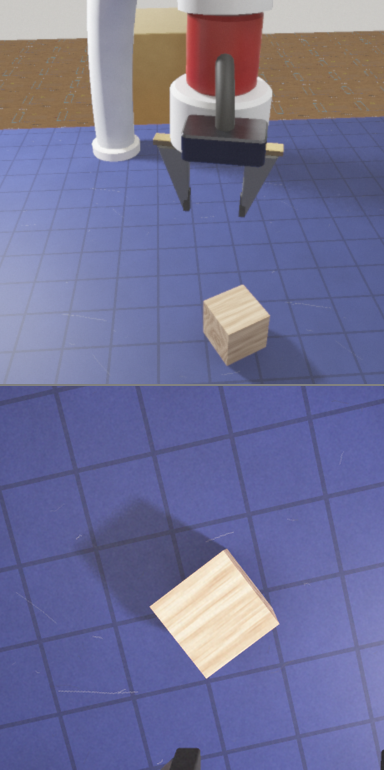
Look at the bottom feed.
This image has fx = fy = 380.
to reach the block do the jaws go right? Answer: No.
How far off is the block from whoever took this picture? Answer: The range from the camera to the block is 0.215 metres.
